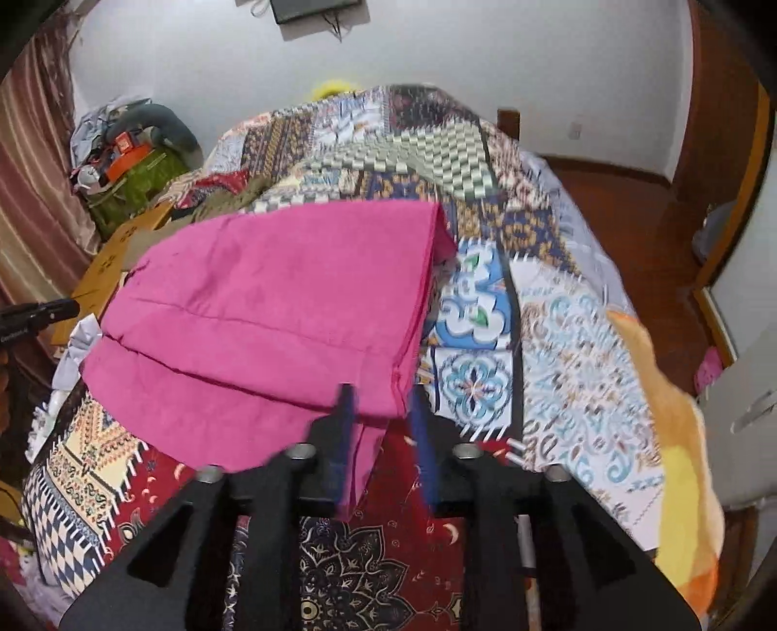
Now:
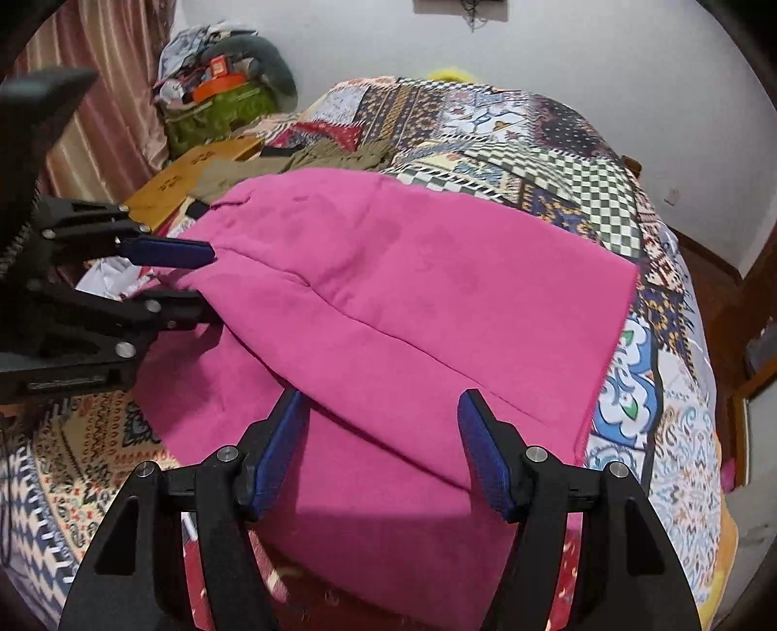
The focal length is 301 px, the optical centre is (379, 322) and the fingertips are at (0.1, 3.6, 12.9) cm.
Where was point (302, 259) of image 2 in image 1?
[177, 292]
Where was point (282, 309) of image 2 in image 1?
[166, 329]
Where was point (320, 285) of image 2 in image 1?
[189, 305]
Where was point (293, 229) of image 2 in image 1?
[172, 274]
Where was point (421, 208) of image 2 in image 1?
[256, 229]
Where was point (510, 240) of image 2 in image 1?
[324, 226]
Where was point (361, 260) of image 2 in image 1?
[215, 279]
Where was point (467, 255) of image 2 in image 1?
[292, 248]
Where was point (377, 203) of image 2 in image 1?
[223, 237]
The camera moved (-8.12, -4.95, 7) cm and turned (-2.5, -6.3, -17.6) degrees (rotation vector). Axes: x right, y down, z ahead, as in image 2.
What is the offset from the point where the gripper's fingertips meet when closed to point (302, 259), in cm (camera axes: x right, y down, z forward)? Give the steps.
Match in image 1: (177, 292)
Lens distortion: too large to triangulate
Depth ≈ 15.1 cm
Right of the camera = (x − centre x) × depth / focal length = (302 − 379) × 15.1 / 301 = -3.9 cm
Down from the camera = (y − centre y) × depth / focal length = (259 − 322) × 15.1 / 301 = -3.2 cm
From the fingertips = (right, down, depth) − fingertips = (-3.9, -3.2, 15.1) − (0.1, 3.6, 12.9) = (-4.0, -6.8, 2.2) cm
Is that point where the fingertips would close? no
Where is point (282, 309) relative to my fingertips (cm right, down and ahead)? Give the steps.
Match in image 1: (166, 329)
Lens distortion: too large to triangulate
Depth ≈ 13.1 cm
Right of the camera ≈ -4.4 cm
Down from the camera ≈ -0.6 cm
From the fingertips = (right, down, depth) − fingertips = (-4.4, -0.6, 13.1) − (0.1, 3.6, 12.9) = (-4.5, -4.2, 0.2) cm
Is that point where the fingertips would close? no
